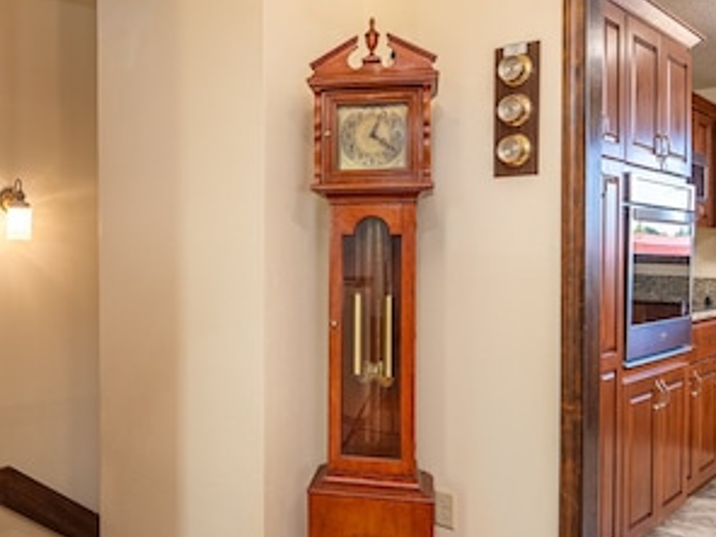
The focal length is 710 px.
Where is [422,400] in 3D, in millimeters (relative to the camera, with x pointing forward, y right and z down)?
(2661, 212, 478)

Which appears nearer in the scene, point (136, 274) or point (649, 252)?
point (136, 274)

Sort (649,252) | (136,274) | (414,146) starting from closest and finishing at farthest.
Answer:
(414,146), (136,274), (649,252)

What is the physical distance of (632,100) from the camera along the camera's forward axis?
3.30m

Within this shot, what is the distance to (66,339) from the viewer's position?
11.9ft

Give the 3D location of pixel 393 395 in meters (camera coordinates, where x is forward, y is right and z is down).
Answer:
(2.41, 0.10, 0.42)

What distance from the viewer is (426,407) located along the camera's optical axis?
265cm

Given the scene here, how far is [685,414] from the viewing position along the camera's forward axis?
393cm

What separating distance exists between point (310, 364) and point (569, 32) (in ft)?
4.57

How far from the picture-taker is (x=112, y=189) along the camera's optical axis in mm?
2912

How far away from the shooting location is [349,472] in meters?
2.37

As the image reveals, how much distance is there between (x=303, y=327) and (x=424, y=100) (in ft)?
2.93

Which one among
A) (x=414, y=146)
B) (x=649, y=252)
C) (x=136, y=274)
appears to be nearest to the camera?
(x=414, y=146)

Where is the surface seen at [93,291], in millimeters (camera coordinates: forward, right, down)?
(3596, -1425, 125)

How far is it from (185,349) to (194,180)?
658 mm

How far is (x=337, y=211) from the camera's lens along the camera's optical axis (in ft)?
7.81

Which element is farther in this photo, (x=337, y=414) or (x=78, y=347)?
(x=78, y=347)

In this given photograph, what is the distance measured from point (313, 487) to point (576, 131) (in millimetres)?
1402

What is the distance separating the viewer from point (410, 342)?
235 centimetres

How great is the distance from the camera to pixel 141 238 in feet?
9.21

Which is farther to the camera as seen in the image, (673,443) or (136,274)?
(673,443)

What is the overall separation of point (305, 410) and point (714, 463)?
9.50ft

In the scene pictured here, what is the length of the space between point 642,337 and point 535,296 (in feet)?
3.78
